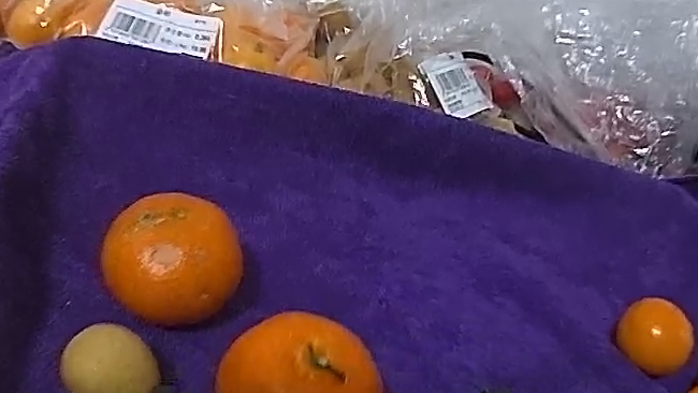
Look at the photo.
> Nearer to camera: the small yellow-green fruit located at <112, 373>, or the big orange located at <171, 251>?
The small yellow-green fruit.
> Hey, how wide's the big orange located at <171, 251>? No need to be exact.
4 centimetres.
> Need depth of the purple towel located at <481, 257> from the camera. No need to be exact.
28 centimetres.
